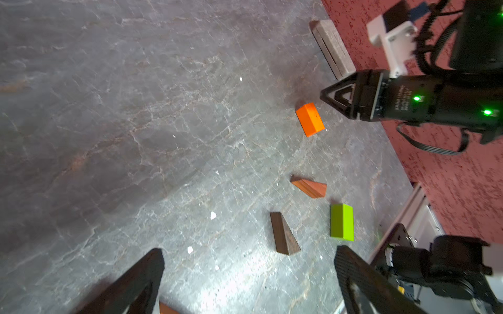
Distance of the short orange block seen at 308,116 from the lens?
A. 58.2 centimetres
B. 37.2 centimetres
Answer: B
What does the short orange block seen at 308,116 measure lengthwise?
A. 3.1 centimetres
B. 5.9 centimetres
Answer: B
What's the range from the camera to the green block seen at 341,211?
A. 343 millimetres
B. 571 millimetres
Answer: A
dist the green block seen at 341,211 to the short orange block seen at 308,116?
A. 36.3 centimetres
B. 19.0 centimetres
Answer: B
